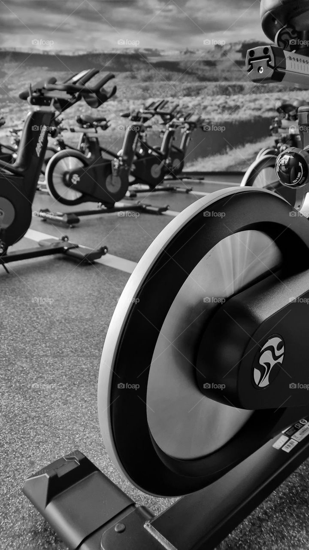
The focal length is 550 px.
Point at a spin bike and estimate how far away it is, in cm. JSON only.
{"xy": [94, 174], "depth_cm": 373.7}
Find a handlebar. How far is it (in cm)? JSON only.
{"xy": [71, 90], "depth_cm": 269.0}
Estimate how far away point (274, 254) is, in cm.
150.0
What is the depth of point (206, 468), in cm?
145.2
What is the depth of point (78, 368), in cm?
192.3
